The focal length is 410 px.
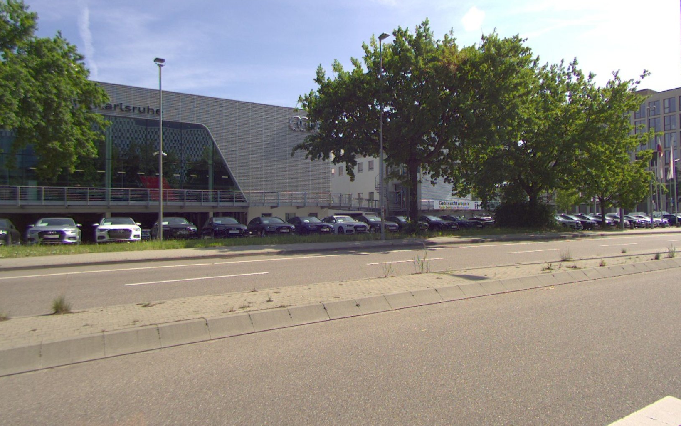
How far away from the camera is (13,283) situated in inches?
326

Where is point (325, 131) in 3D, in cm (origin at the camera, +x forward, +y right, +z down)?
(2275, -82, -438)

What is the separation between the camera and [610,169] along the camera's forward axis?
29.0 m

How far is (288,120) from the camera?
39.8 meters

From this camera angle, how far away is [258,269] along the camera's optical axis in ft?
31.8

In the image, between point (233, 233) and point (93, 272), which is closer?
point (93, 272)

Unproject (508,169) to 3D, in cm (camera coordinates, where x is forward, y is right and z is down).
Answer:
(2788, 1131, -287)

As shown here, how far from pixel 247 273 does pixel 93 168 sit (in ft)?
151

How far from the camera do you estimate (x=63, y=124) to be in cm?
1395

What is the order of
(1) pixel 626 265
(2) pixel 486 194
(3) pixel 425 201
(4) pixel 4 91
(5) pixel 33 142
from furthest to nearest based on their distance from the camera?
(3) pixel 425 201 → (2) pixel 486 194 → (5) pixel 33 142 → (4) pixel 4 91 → (1) pixel 626 265

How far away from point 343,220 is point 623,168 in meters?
20.7

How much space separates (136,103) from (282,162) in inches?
530

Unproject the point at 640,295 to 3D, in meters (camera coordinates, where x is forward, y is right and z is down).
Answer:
(6.73, 4.81, 1.27)

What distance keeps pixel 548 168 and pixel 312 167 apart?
22.4m

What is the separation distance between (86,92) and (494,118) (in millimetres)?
18526

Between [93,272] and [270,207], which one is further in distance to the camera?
[270,207]

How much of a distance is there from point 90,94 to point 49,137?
7.40 ft

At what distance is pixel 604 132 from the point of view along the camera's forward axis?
25499 millimetres

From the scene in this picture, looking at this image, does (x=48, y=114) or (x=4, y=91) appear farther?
(x=48, y=114)

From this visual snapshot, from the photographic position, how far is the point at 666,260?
10.3 m

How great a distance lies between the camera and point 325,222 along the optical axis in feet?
78.4

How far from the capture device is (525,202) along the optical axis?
30499mm

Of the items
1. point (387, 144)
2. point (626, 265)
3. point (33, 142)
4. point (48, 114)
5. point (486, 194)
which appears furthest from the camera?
point (486, 194)
